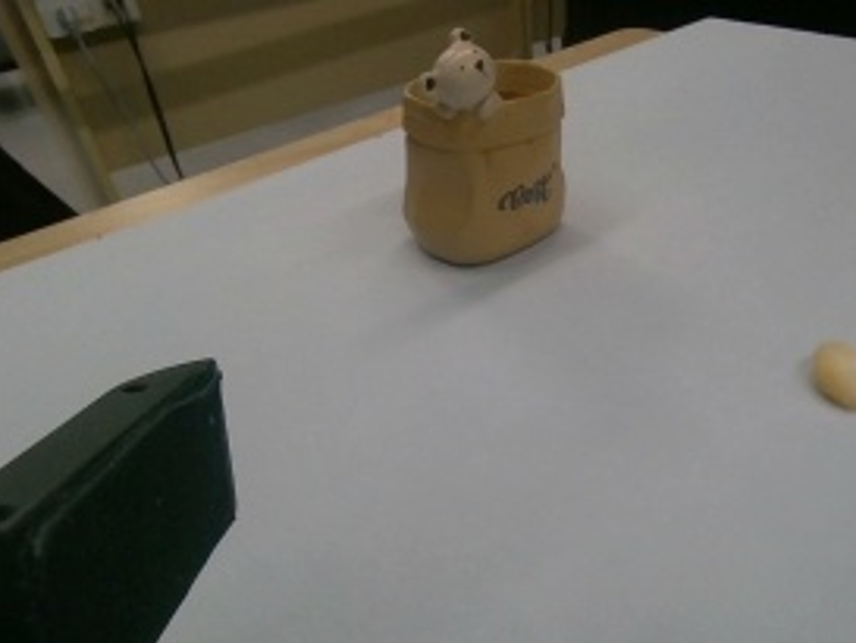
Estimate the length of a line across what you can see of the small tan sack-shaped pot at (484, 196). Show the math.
True size ≈ 7.3 cm
Opposite edges: (409, 163), (559, 163)
Apparent size = 559 − 409 = 150 px
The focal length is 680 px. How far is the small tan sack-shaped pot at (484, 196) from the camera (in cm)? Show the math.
Depth = focal length × true size ÷ apparent size = 680 × 7.3 ÷ 150 = 33.1 cm
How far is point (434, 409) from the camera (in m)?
0.266
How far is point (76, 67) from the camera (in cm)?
132.1
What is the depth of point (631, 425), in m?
0.250
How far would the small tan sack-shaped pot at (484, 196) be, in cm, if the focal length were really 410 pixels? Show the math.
Depth = focal length × true size ÷ apparent size = 410 × 7.3 ÷ 150 = 20.0 cm
